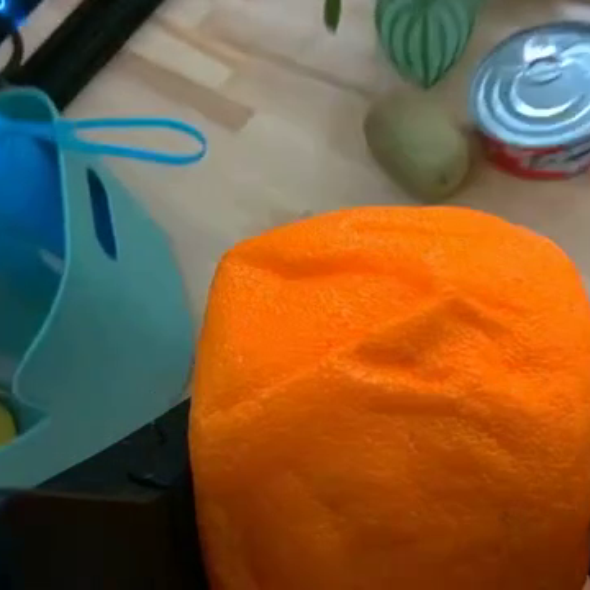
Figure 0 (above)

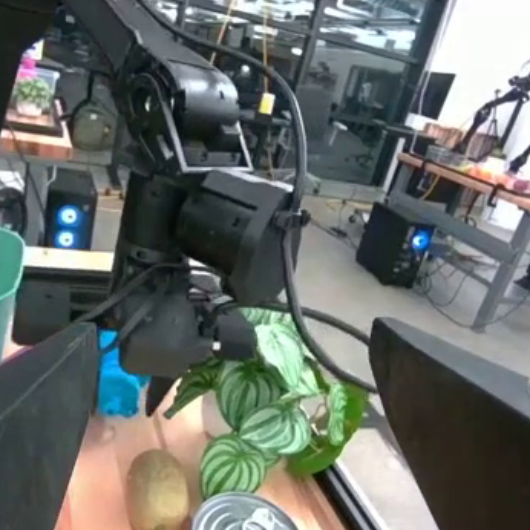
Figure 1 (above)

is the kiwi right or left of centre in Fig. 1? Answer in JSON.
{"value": "left"}
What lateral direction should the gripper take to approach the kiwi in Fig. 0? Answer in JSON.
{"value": "right"}
